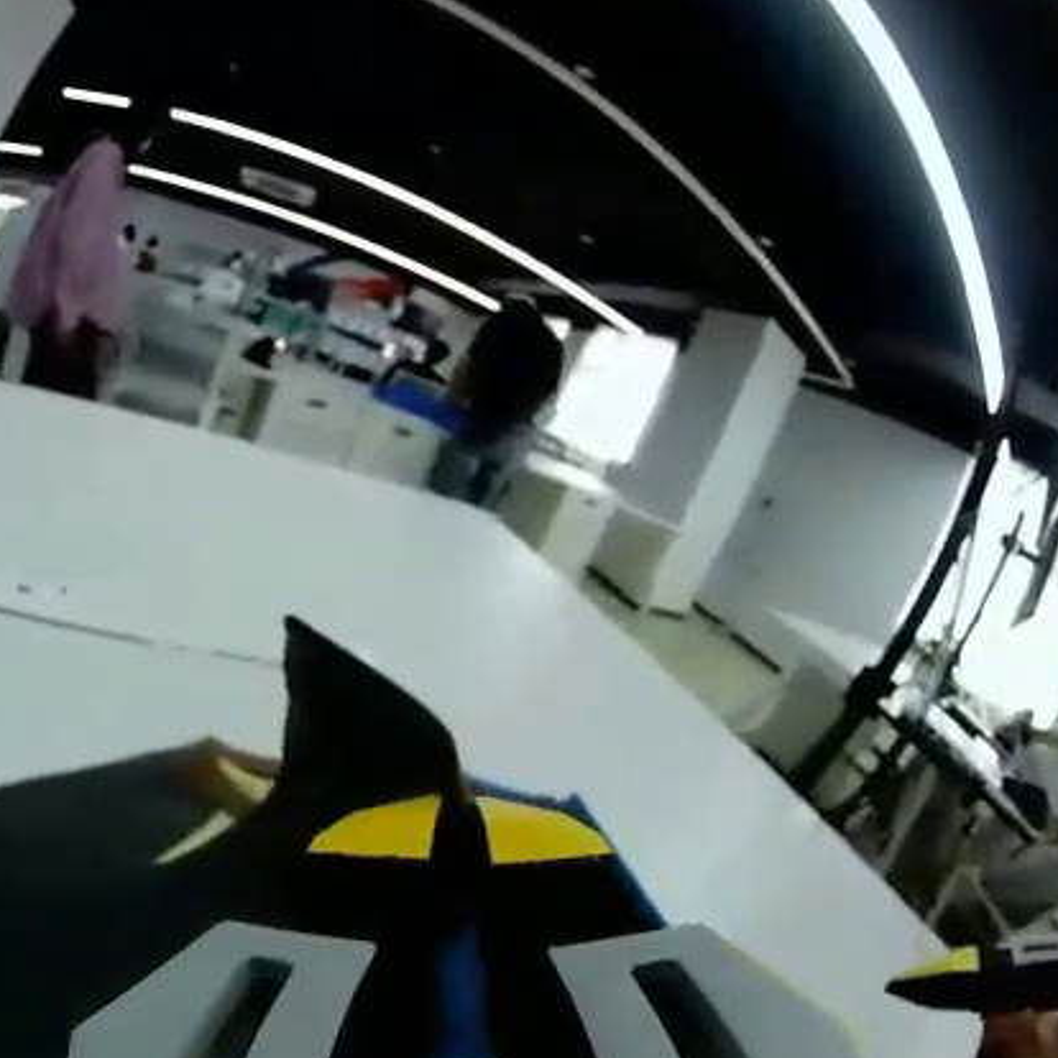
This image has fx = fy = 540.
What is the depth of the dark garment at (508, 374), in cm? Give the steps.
Real size ≈ 40.3 cm
Edge pixels: (466, 371), (558, 379)
Size in the image = √((558 − 466)² + (379 − 371)²) = 92 px
Depth = focal length × real size / size in the image = 540 × 40.3 / 92 = 236.5 cm
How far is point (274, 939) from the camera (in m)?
0.060
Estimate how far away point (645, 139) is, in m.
2.028
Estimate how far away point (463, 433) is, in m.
2.317
